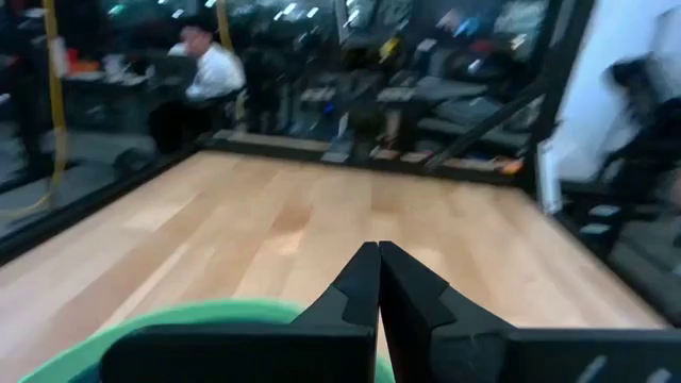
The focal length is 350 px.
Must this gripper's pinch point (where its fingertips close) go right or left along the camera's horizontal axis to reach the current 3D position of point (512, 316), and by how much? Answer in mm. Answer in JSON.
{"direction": "right", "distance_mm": 173}

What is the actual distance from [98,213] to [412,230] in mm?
451

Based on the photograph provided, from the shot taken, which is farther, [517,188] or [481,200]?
[517,188]

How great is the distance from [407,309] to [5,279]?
451mm

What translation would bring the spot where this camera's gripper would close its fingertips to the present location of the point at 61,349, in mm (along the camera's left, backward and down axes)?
(243, -171, 108)

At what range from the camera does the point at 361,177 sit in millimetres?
730

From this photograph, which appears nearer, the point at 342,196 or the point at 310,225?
the point at 310,225

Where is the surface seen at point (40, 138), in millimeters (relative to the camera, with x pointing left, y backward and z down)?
(2052, -2308, -379)

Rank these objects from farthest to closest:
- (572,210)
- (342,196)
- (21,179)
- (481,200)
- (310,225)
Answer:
1. (21,179)
2. (572,210)
3. (481,200)
4. (342,196)
5. (310,225)

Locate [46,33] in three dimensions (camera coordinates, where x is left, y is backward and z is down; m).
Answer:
(1.559, -1.788, -0.846)

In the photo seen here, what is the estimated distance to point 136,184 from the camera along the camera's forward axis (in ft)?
1.866

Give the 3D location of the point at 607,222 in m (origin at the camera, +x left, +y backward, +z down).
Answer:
(-0.582, -0.753, 0.062)

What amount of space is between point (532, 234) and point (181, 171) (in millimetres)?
632

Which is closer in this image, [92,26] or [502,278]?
[502,278]

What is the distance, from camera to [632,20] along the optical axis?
2.600 metres

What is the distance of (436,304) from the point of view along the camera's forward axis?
0.066 metres

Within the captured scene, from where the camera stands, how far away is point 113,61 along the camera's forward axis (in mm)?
2205

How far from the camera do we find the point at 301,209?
56.0 cm

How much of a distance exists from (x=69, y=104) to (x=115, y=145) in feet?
1.748

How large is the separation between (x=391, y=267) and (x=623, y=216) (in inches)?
35.04

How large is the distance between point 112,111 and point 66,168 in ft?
2.798

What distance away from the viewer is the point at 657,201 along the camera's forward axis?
727 millimetres

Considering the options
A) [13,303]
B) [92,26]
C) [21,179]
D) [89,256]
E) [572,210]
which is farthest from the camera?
[92,26]

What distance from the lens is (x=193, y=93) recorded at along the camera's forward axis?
212.1 centimetres

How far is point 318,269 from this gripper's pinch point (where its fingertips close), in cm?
31.5

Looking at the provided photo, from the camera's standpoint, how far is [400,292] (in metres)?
0.075

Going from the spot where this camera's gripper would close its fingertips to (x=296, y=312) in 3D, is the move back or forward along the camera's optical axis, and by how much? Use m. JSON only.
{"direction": "forward", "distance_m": 0.194}
